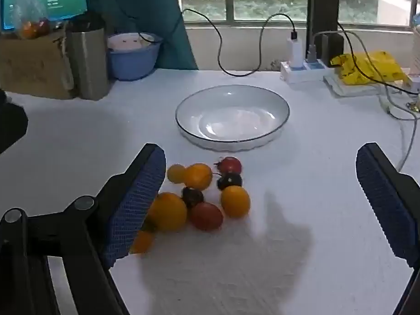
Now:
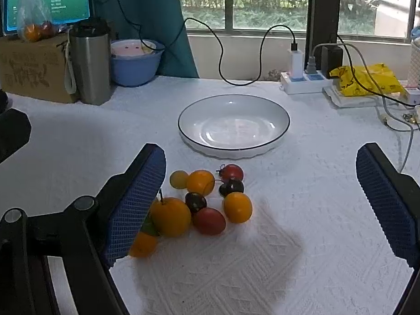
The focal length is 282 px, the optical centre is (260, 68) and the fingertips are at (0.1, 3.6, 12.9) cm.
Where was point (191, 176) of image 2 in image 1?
[188, 170]
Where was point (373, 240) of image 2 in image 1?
[376, 234]
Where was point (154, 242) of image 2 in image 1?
[150, 238]
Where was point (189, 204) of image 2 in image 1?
[185, 199]
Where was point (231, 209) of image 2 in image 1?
[228, 204]
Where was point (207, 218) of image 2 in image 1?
[204, 213]
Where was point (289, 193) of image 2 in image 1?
[289, 186]
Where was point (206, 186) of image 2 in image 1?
[203, 180]
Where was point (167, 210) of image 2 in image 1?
[162, 205]
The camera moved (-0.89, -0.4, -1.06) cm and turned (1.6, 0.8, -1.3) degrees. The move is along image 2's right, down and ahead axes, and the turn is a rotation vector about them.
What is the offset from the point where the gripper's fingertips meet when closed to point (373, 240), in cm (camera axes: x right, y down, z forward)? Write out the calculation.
In image 1: (376, 234)
Lens distortion: too large to triangulate
Depth by eye ≈ 24.2 cm
Right of the camera ≈ 12.1 cm
Down from the camera ≈ 18.4 cm
Offset = (right, down, depth) − fingertips = (12.1, 18.4, 24.2) − (0.1, 3.6, 12.9) = (12.0, 14.8, 11.3) cm
Between the fingers? no
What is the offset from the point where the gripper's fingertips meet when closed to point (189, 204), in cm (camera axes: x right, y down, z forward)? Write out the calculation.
In image 1: (185, 199)
Lens distortion: large, but it mostly cancels out here
Without the rotation = (185, 199) rotated by (-1.6, -0.8, 1.3) degrees = (177, 207)
Shift in x = 177 − 189 = -12 px
Pixels from centre = 177 − 260 = -83 px
Depth = (focal length × move right − pixels from centre × move ahead) / shift = (282 × (-0.89) − (-83) × (-1.06)) / (-12) = (-250.98 − 87.98) / (-12) = -338.96 / (-12) = 28.2 cm
Right of the camera ≈ -8.0 cm
Down from the camera ≈ 15.3 cm
Offset = (right, down, depth) − fingertips = (-8.0, 15.3, 28.2) − (0.1, 3.6, 12.9) = (-8.1, 11.7, 15.3) cm
Between the fingers? no
